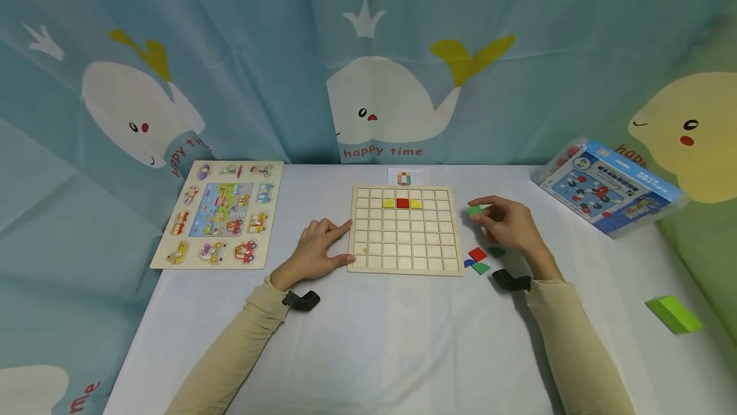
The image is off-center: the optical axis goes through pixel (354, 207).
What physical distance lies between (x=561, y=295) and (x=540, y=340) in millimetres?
99

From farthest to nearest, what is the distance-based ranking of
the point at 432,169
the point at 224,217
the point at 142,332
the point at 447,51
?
1. the point at 432,169
2. the point at 224,217
3. the point at 142,332
4. the point at 447,51

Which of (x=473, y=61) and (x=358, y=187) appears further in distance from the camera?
(x=358, y=187)

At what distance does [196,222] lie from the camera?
1.937ft

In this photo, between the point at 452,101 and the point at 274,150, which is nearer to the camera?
the point at 452,101

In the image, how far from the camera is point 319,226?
546mm

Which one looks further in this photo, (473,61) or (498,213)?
(498,213)

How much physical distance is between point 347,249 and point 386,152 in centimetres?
26.5

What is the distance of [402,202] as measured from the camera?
0.605m

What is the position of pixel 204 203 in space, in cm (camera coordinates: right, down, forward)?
(-33.7, -1.0, 61.5)

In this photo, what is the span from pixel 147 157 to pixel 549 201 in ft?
2.776

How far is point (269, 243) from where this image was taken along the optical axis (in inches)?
22.17

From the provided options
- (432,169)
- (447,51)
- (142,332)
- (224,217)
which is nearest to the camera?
(447,51)

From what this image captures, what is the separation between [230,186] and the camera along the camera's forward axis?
25.26 inches

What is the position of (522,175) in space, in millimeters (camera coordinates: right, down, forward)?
(395, -82, 641)

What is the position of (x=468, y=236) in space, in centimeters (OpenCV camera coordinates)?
(23.2, 6.6, 55.7)

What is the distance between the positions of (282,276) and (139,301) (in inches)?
12.42

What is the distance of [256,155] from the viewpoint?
2.154 feet

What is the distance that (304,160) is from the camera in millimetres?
705

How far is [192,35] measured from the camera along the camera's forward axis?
1.308ft

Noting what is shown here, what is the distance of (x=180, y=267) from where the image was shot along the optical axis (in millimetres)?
537

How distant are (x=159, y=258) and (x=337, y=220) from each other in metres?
0.364

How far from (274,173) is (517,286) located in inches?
22.13
